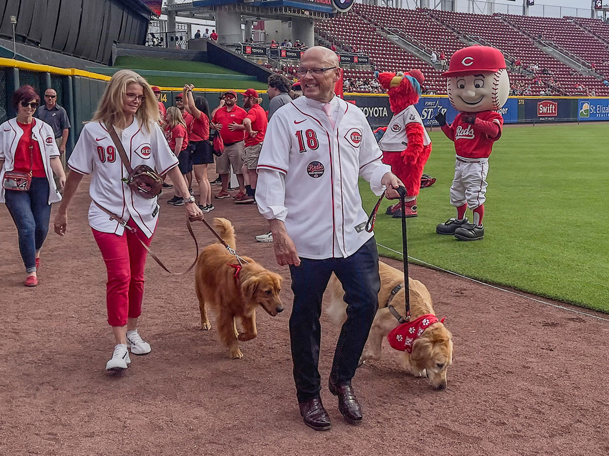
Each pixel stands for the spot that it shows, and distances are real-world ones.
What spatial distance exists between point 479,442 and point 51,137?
5.14m

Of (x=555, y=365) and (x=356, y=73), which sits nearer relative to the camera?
(x=555, y=365)

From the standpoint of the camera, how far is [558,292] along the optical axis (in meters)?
5.94

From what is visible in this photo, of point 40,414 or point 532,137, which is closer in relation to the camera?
point 40,414

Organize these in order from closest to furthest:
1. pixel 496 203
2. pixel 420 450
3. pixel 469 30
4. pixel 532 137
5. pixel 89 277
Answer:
pixel 420 450 < pixel 89 277 < pixel 496 203 < pixel 532 137 < pixel 469 30

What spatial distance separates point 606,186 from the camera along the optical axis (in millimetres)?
12510

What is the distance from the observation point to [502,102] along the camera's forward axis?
8.20 metres

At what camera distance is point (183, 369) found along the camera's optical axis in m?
4.35

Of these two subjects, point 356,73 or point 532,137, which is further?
point 356,73

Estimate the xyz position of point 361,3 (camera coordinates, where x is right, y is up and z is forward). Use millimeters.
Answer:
(4706, 18752, 53333)

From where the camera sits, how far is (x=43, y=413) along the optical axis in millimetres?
3681

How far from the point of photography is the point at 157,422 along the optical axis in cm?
357

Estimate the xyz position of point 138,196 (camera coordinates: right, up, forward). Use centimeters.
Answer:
(-109, 21, 422)

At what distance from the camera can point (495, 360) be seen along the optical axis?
14.6 ft

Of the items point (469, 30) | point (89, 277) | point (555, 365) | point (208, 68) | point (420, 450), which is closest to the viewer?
point (420, 450)

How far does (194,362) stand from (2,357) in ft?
4.50

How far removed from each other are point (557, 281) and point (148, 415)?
169 inches

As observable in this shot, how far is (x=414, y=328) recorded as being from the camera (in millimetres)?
3997

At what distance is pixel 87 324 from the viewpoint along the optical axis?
207 inches

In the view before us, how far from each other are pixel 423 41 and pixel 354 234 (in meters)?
47.1

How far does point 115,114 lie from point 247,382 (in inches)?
76.4

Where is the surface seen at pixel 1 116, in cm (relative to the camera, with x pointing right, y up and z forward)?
(-628, 231, 1330)

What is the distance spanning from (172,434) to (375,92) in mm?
29688
